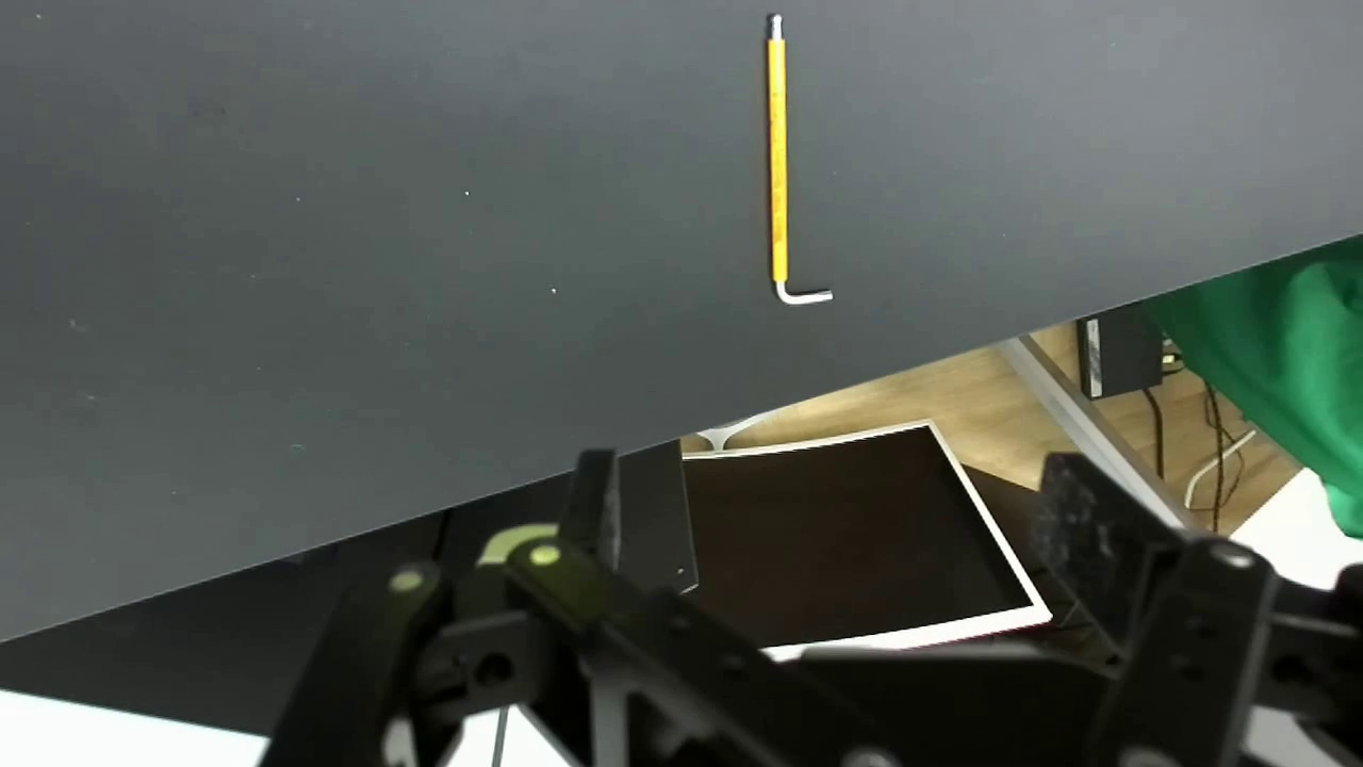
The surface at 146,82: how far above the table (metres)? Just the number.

0.000

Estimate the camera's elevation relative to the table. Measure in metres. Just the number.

0.420

